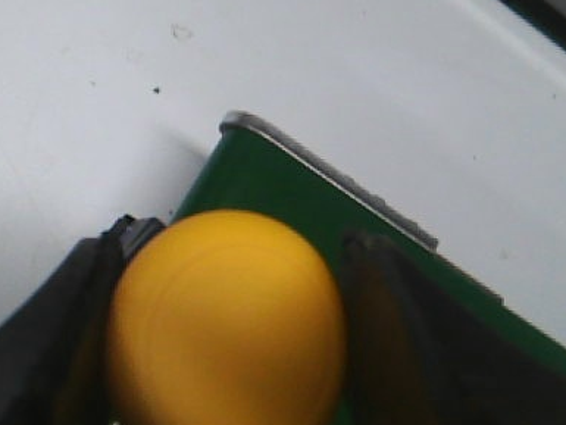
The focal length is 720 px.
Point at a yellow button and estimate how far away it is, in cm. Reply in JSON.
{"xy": [227, 347], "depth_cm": 10.4}
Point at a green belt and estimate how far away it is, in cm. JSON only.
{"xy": [263, 177], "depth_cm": 23.1}
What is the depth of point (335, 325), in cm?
11.1
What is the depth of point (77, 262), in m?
0.110
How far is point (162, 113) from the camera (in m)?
0.288
